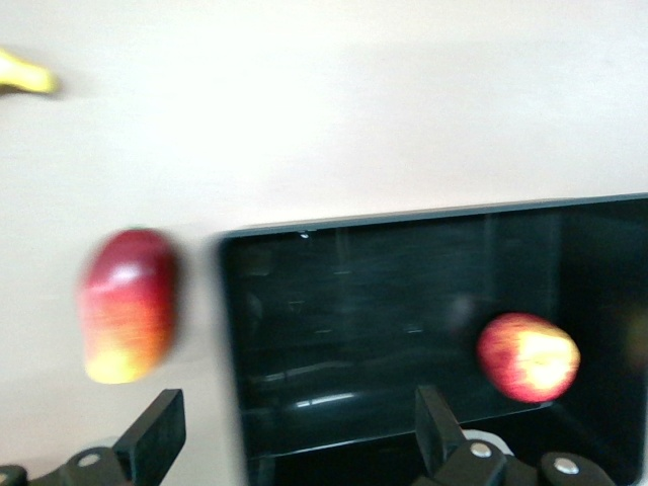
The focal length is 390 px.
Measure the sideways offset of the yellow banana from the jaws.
Left by 7.8 inches
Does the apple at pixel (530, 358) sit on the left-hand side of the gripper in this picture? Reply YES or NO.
NO
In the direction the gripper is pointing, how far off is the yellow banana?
4.5 inches
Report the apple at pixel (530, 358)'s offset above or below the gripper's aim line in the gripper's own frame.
Down by 1.8 inches
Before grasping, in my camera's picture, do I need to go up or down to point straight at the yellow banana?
Up
